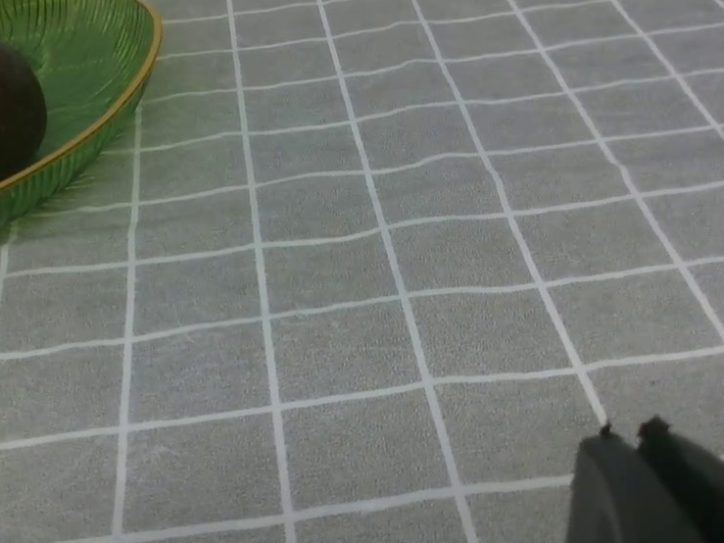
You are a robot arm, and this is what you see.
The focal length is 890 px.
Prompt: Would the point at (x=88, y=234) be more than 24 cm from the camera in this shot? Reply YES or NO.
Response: YES.

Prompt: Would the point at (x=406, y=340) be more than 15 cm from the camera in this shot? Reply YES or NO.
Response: YES.

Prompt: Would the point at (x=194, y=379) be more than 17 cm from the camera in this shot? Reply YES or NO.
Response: YES.

